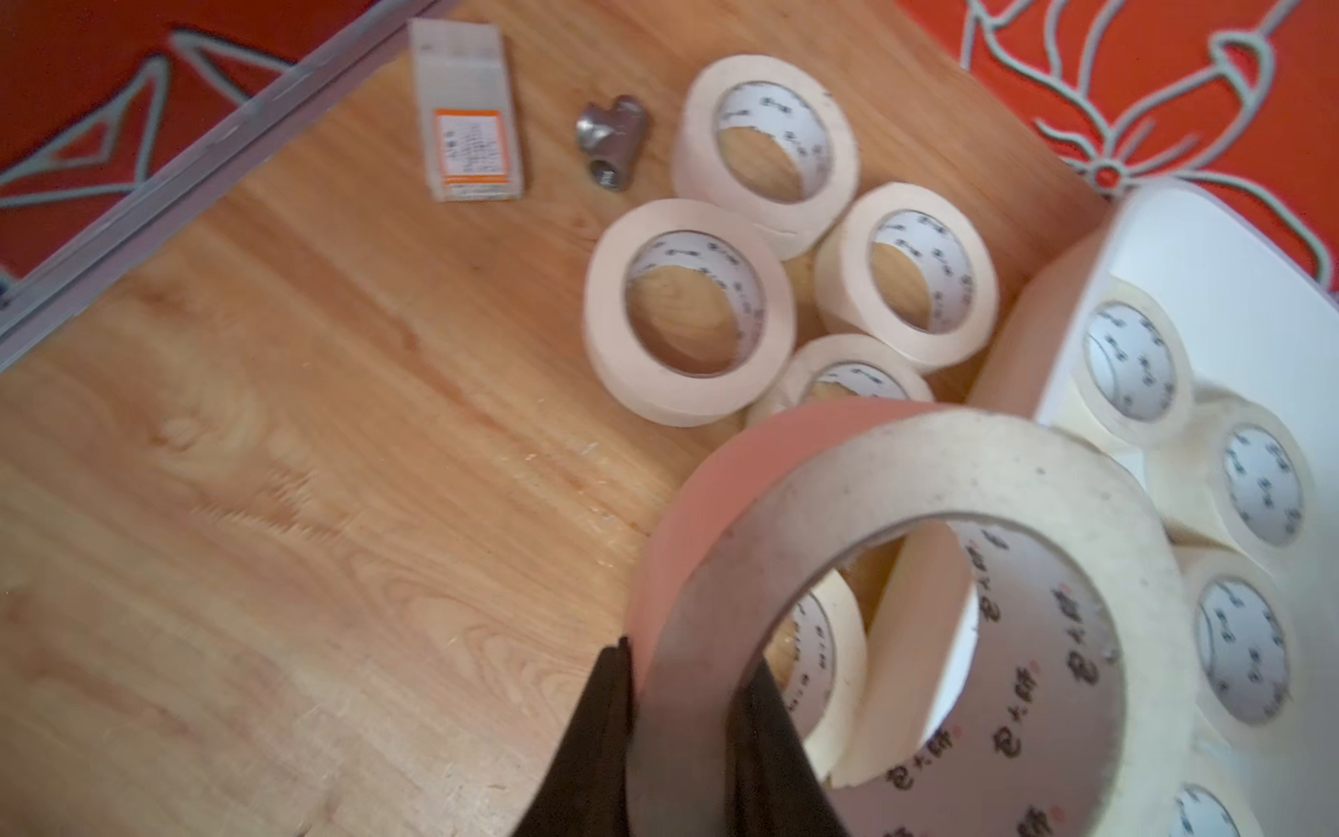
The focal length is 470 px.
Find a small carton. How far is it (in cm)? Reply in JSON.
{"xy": [471, 109], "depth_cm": 26.1}
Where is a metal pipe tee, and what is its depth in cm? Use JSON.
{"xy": [611, 137], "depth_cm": 27.7}
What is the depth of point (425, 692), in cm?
21.6
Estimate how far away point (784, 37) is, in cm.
35.7
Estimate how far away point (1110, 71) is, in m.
0.372
